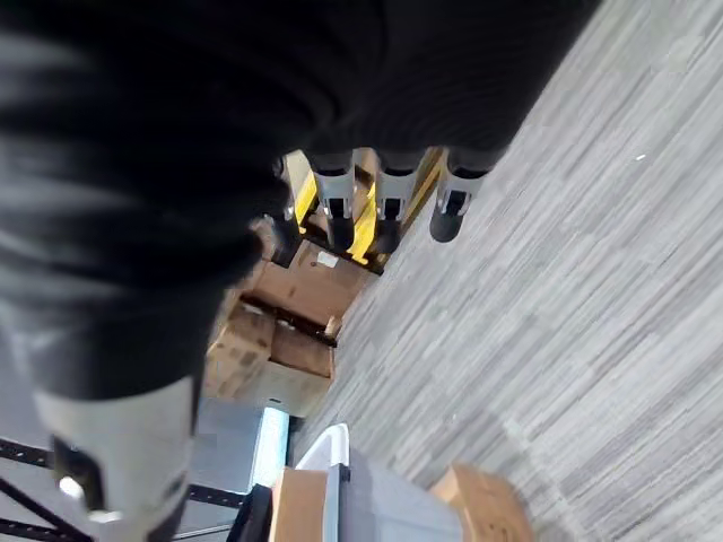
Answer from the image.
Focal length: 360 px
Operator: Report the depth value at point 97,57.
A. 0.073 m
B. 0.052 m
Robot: B.
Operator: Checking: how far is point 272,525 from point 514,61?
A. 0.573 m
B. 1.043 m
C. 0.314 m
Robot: A.
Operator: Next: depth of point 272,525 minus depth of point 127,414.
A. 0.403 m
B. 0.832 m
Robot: A.
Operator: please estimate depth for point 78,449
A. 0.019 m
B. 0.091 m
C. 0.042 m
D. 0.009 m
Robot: B.
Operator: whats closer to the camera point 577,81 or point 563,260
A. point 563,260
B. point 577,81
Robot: A.
